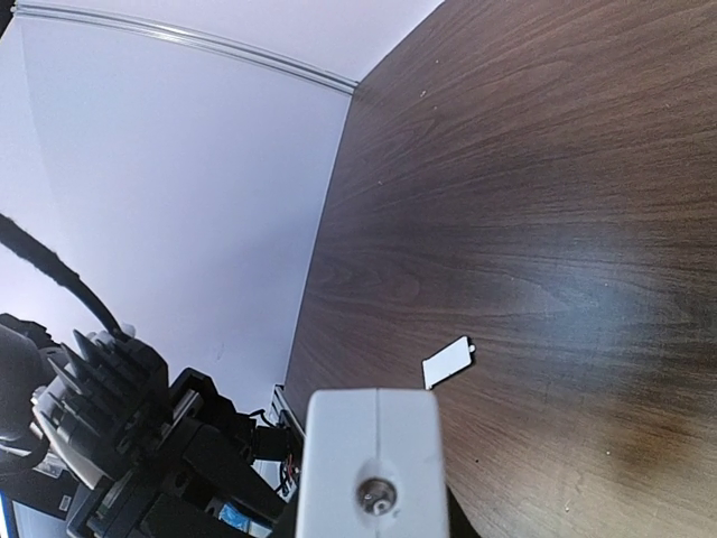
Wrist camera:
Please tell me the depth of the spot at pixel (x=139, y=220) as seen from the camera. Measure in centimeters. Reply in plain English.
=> Its depth is about 69.7 cm.
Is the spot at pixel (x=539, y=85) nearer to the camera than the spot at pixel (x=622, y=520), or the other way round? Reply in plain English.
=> The spot at pixel (x=622, y=520), by the look of it.
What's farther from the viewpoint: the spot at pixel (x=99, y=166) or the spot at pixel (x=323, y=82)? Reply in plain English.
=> I think the spot at pixel (x=323, y=82).
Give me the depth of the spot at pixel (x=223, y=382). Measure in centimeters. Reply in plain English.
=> I'd say 76.9 cm.
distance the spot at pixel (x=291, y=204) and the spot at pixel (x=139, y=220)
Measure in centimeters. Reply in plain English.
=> About 33.6 cm.
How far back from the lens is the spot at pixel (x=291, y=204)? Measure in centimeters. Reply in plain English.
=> Roughly 81.5 cm from the viewpoint.
